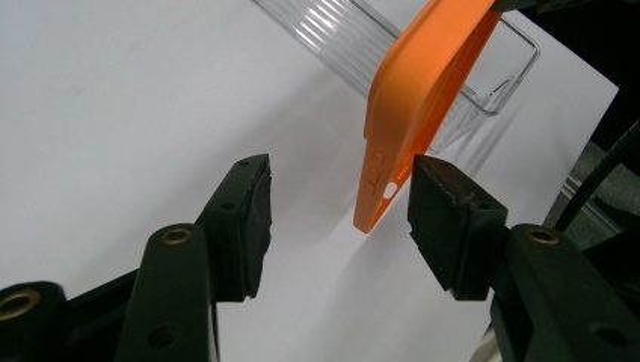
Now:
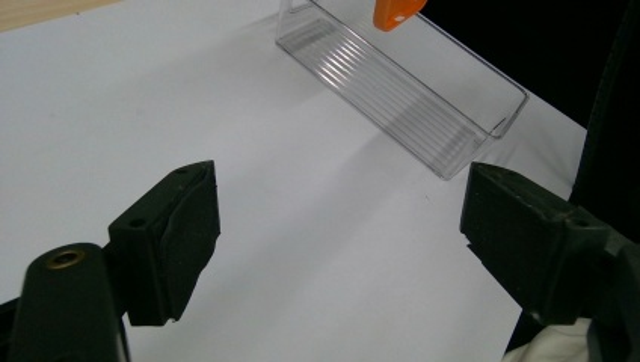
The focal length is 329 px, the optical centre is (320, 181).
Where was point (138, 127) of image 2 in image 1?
[76, 111]
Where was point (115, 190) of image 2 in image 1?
[55, 191]
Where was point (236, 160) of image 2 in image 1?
[192, 145]
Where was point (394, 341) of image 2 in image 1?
[363, 339]
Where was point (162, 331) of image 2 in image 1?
hidden
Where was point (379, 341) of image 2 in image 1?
[347, 340]
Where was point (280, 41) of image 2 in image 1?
out of view
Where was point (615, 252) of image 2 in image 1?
on the gripper
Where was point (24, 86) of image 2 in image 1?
out of view
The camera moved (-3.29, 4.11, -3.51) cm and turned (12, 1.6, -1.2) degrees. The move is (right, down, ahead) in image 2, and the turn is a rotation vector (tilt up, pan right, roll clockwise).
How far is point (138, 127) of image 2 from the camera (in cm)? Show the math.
Match in image 1: (76, 111)
Lens distortion: small
Corrected for the turn = (76, 111) rotated by (-12, -1.6, 1.2) degrees = (68, 175)
Parallax in x = 68 - 138 = -70 px
Pixels from centre = 68 - 320 = -252 px
Depth = (focal length · move right - pixels from centre · move ahead) / parallax = (329 · (-3.29) - (-252) · (-3.51)) / (-70) = (-1082.41 - 884.52) / (-70) = -1966.93 / (-70) = 28.1 cm
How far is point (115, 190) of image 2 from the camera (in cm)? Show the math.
Match in image 1: (55, 191)
Lens distortion: small
Corrected for the turn = (55, 191) rotated by (-12, -1.6, 1.2) degrees = (31, 257)
Parallax in x = 31 - 115 = -84 px
Pixels from centre = 31 - 320 = -289 px
Depth = (focal length · move right - pixels from centre · move ahead) / parallax = (329 · (-3.29) - (-289) · (-3.51)) / (-84) = (-1082.41 - 1014.39) / (-84) = -2096.8 / (-84) = 25.0 cm
